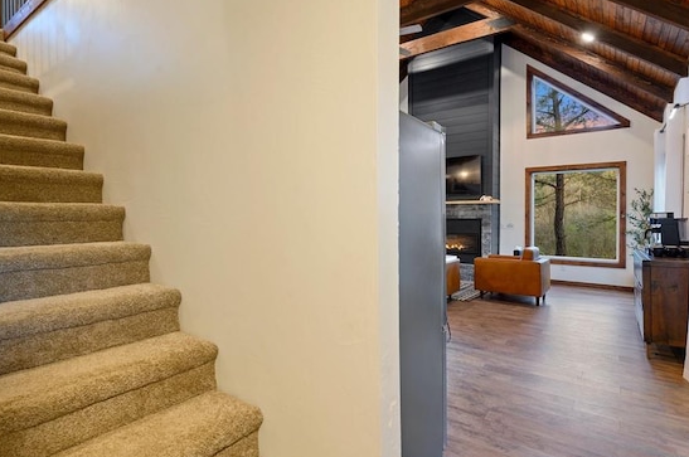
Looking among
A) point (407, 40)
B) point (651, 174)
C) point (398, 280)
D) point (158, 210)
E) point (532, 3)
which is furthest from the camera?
point (407, 40)

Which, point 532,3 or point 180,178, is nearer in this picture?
point 180,178

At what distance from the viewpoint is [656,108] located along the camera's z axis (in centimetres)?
577

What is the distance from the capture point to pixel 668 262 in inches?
128

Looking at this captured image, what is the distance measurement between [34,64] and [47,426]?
331 cm

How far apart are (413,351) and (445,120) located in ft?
24.4

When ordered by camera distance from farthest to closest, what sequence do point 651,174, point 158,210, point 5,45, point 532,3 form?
point 651,174
point 532,3
point 5,45
point 158,210

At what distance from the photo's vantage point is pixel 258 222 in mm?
1428

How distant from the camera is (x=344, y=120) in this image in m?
1.16

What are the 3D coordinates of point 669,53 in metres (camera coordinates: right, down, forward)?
(3.66, -1.97, 4.00)

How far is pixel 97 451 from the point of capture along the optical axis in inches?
48.5

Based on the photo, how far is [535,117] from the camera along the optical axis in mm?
7165

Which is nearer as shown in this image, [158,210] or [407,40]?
[158,210]

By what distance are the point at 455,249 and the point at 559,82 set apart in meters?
3.79

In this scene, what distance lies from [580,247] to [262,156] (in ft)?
23.9

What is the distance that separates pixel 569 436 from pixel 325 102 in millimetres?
2371

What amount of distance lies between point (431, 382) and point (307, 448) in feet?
2.31

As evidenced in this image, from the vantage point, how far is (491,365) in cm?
320

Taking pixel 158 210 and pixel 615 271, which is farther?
pixel 615 271

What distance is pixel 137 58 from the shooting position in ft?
6.70

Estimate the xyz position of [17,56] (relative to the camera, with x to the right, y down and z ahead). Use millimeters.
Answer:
(-3053, -1614, 3440)

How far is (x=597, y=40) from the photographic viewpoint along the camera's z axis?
434 centimetres

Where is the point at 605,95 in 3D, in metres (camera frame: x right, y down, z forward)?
(4.56, -2.34, 6.26)
